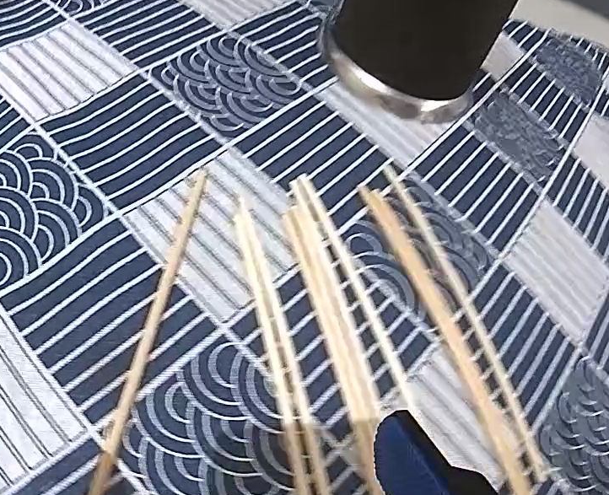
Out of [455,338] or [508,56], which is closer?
[455,338]

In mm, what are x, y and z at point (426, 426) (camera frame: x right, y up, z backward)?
(61, -81, -231)

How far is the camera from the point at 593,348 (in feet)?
0.927

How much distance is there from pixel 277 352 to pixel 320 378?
0.076ft

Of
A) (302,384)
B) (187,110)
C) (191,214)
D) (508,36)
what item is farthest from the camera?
(508,36)

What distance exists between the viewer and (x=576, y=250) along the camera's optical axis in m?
0.316

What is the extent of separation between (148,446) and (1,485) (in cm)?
6.4

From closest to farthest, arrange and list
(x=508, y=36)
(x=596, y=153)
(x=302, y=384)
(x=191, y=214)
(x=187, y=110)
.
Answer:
(x=302, y=384) < (x=191, y=214) < (x=187, y=110) < (x=596, y=153) < (x=508, y=36)

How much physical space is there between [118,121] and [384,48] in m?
0.163

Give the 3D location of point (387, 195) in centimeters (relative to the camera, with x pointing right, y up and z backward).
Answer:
(4.7, 2.9, -28.9)

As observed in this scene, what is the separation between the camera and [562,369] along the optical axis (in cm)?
26.9

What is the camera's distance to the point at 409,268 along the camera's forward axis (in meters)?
0.267

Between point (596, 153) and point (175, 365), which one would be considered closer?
point (175, 365)

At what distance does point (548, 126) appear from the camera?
1.225ft

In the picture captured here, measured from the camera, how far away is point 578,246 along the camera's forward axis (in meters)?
0.318

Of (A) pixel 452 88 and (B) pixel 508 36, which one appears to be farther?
(B) pixel 508 36

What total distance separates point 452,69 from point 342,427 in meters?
0.219

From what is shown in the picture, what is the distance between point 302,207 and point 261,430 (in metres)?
0.113

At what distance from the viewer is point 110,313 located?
0.215 meters

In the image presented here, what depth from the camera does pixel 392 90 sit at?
12.54 inches

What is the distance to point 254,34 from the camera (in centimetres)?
33.0

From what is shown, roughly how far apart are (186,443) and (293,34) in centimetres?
27.2

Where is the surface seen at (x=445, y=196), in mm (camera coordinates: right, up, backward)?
(85, 30, -302)
